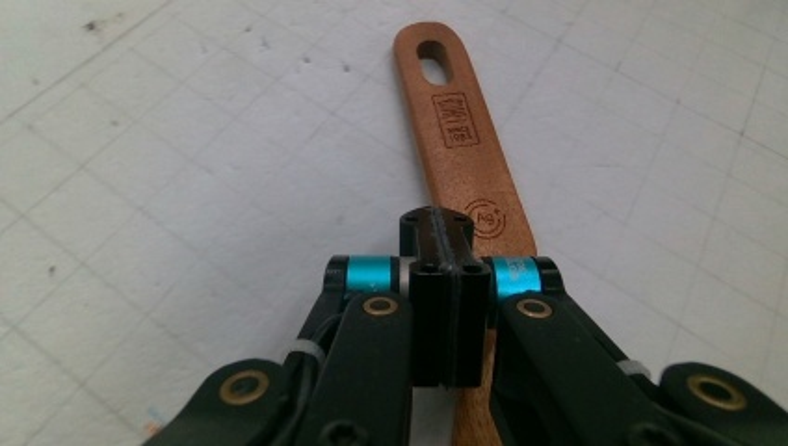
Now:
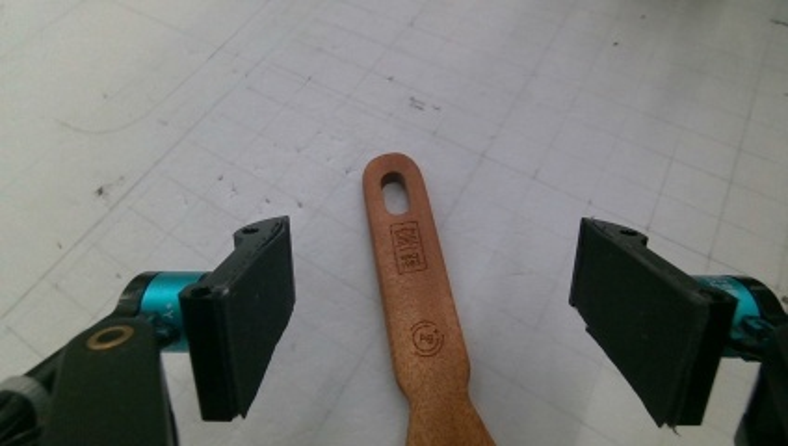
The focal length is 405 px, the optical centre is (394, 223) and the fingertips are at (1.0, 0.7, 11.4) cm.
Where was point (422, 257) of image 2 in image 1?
[473, 131]
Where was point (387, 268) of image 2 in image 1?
[432, 141]
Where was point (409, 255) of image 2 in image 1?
[458, 128]
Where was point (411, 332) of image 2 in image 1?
[466, 211]
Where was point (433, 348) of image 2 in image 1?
[495, 229]
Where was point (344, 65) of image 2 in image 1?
out of view
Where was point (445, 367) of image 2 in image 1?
[509, 250]
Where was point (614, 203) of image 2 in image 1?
[705, 105]
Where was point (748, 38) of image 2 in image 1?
out of view
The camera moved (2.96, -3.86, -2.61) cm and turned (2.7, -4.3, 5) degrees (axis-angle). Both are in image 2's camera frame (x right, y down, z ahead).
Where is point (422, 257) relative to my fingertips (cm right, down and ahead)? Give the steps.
Match in image 1: (473, 131)
Lens distortion: small
Corrected for the turn = (473, 131) rotated by (-2.7, 4.3, -5) degrees = (496, 142)
Parallax in y = 142 - 257 = -115 px
Pixels from centre = 142 - 223 = -81 px
Depth = (focal length × move down - pixels from centre × move ahead) / parallax = (405 × (-3.86) - (-81) × (-2.61)) / (-115) = (-1563.3 - 211.41) / (-115) = -1774.71 / (-115) = 15.4 cm
Right of the camera = (x - centre x) × depth / focal length = (422 - 394) × 15.4 / 405 = 1.1 cm
Down from the camera = (y - centre y) × depth / focal length = (257 - 223) × 15.4 / 405 = 1.3 cm
From the fingertips = (right, down, depth) - fingertips = (1.1, 1.3, 15.4) - (1.0, 0.7, 11.4) = (0.1, 0.6, 4.0) cm
Would the fingertips close on that exact spot? no
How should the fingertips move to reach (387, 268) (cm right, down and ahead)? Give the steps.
Match in image 1: (432, 141)
Lens distortion: small
Corrected for the turn = (432, 141) rotated by (-2.7, 4.3, -5) degrees = (456, 156)
Parallax in y = 156 - 268 = -112 px
Pixels from centre = 156 - 223 = -67 px
Depth = (focal length × move down - pixels from centre × move ahead) / parallax = (405 × (-3.86) - (-67) × (-2.61)) / (-112) = (-1563.3 - 174.87) / (-112) = -1738.17 / (-112) = 15.5 cm
Right of the camera = (x - centre x) × depth / focal length = (387 - 394) × 15.5 / 405 = -0.3 cm
Down from the camera = (y - centre y) × depth / focal length = (268 - 223) × 15.5 / 405 = 1.7 cm
From the fingertips = (right, down, depth) - fingertips = (-0.3, 1.7, 15.5) - (1.0, 0.7, 11.4) = (-1.3, 1.0, 4.1) cm
Would the fingertips close on that exact spot? no
